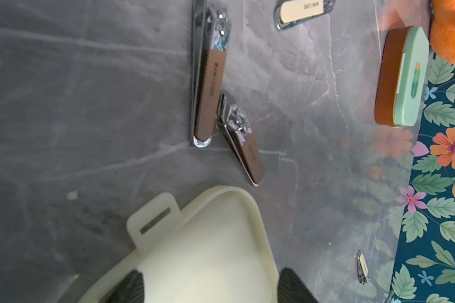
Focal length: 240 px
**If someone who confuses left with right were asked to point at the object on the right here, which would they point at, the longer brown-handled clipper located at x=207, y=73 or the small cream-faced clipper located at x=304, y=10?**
The longer brown-handled clipper.

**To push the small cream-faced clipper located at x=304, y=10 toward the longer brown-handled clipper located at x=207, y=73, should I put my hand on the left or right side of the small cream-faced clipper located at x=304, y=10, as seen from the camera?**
Right.

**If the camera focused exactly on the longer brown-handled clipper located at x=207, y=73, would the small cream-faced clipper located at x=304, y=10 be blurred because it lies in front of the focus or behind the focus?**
Behind the focus.

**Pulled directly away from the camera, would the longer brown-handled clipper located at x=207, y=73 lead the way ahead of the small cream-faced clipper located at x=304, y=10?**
No.

